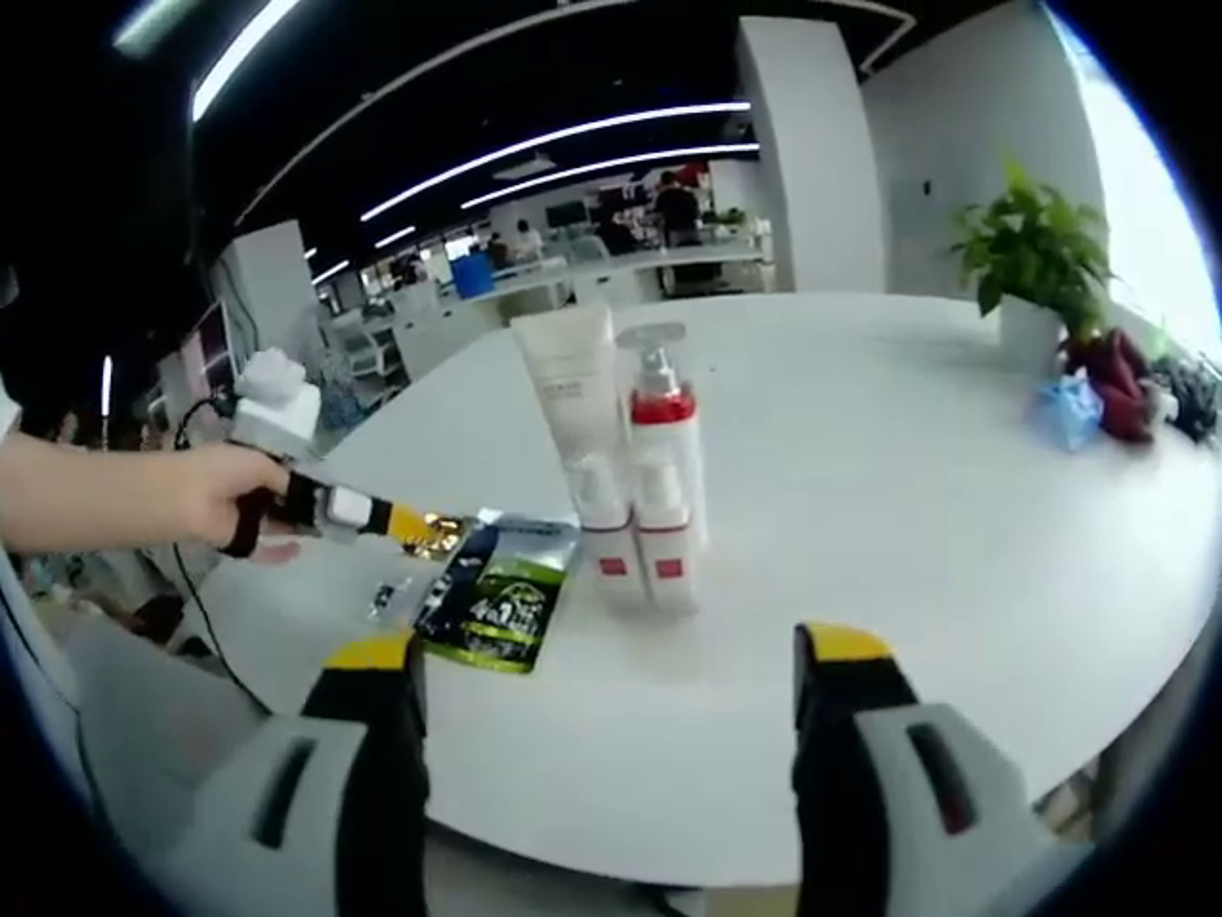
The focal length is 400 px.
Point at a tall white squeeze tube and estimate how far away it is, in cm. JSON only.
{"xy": [566, 344], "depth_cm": 21.8}
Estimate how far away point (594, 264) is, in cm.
288.5
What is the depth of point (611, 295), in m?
2.311
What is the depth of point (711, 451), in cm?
39.8
